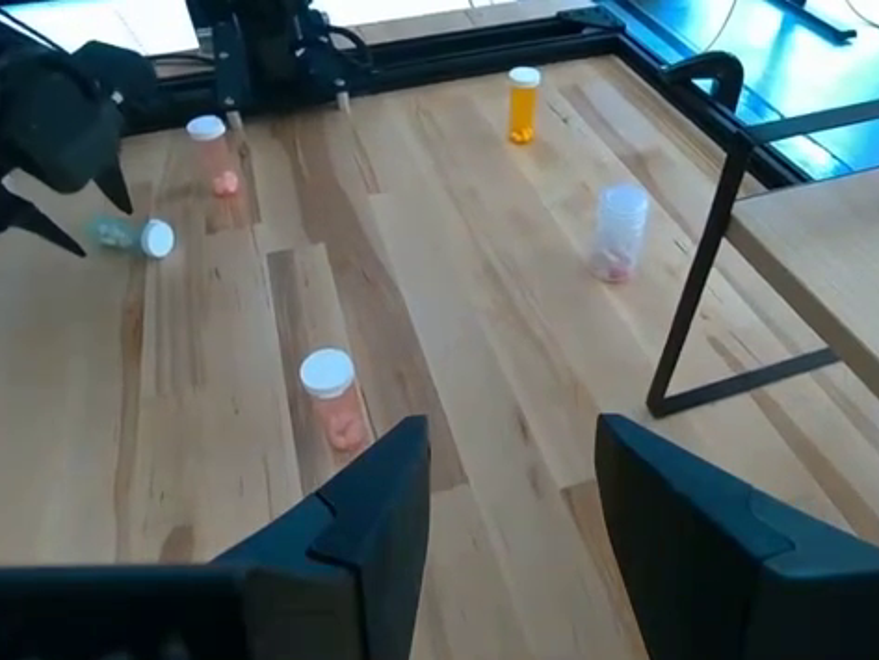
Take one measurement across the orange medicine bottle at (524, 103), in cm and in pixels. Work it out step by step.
Physical span ≈ 6.2 cm
Opposite edges: (524, 67), (524, 142)
Span in pixels = 142 - 67 = 75 px
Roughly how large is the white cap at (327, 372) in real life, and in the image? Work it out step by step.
Physical span ≈ 2.7 cm
Opposite edges: (308, 392), (346, 354)
Span in pixels = √((346 - 308)² + (392 - 354)²) = 54 px
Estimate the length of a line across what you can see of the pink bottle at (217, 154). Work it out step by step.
Physical span ≈ 6.3 cm
Opposite edges: (201, 117), (234, 194)
Span in pixels = √((234 - 201)² + (194 - 117)²) = 84 px
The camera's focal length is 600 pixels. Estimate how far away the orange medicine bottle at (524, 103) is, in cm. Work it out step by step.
Depth = focal length · physical span / span in pixels = 600 · 6.2 / 75 = 49.6 cm
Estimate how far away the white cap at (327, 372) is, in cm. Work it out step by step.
Depth = focal length · physical span / span in pixels = 600 · 2.7 / 54 = 30.0 cm
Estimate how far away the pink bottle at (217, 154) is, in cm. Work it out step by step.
Depth = focal length · physical span / span in pixels = 600 · 6.3 / 84 = 45.0 cm
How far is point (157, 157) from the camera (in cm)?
54.3
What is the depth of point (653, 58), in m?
0.625
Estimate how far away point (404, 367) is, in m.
0.377
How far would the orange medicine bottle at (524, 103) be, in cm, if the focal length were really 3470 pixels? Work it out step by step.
Depth = focal length · physical span / span in pixels = 3470 · 6.2 / 75 = 286.9 cm
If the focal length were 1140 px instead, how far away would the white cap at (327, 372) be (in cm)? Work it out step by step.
Depth = focal length · physical span / span in pixels = 1140 · 2.7 / 54 = 57.0 cm
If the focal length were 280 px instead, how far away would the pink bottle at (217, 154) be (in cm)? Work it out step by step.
Depth = focal length · physical span / span in pixels = 280 · 6.3 / 84 = 21.0 cm
